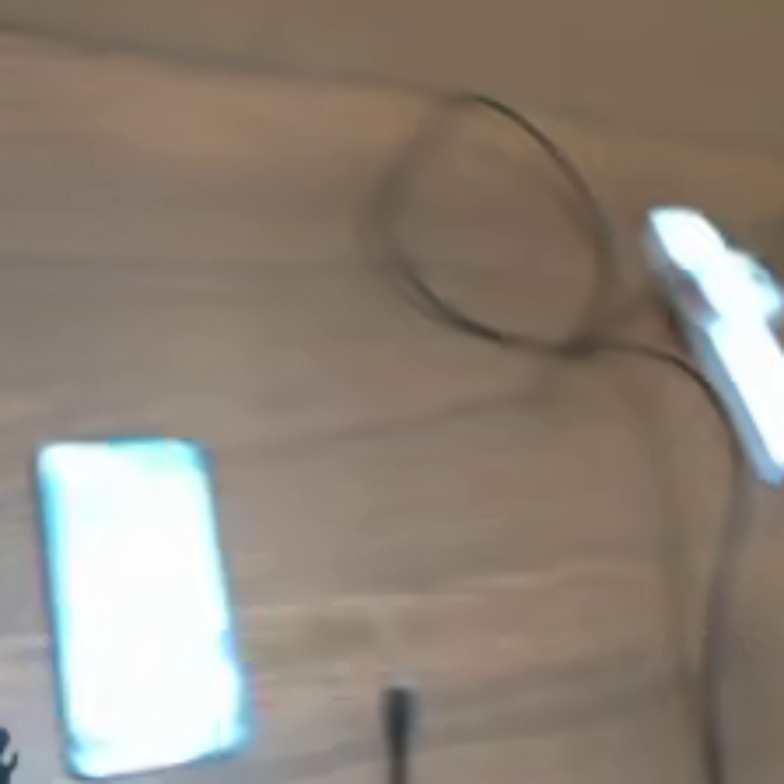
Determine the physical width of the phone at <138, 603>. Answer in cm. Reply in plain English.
Best guess: 8.2 cm.
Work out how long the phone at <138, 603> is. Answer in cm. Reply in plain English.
About 15.9 cm, I think.
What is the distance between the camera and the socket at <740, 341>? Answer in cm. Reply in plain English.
Around 82.0 cm.
